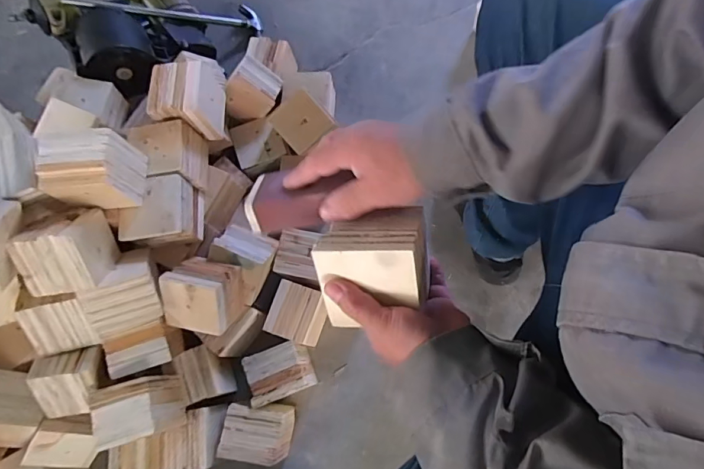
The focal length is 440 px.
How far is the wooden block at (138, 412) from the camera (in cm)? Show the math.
Endpoints: (91, 424), (185, 392)
Actual span ≈ 15.3 cm
Span in pixels = √((185 − 91)² + (424 − 392)²) = 99 px
Distance from the camera = focal length × actual span ÷ span in pixels = 440 × 15.3 ÷ 99 = 68.0 cm
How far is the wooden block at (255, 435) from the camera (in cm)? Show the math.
Endpoints: (220, 435), (292, 435)
Actual span ≈ 12.3 cm
Span in pixels = 292 − 220 = 72 px
Distance from the camera = focal length × actual span ÷ span in pixels = 440 × 12.3 ÷ 72 = 75.2 cm
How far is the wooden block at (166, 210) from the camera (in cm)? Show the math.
Endpoints: (118, 213), (203, 213)
Actual span ≈ 13.7 cm
Span in pixels = 203 − 118 = 85 px
Distance from the camera = focal length × actual span ÷ span in pixels = 440 × 13.7 ÷ 85 = 70.9 cm
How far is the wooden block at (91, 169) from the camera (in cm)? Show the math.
Endpoints: (35, 169), (148, 169)
Actual span ≈ 16.2 cm
Span in pixels = 148 − 35 = 113 px
Distance from the camera = focal length × actual span ÷ span in pixels = 440 × 16.2 ÷ 113 = 63.1 cm
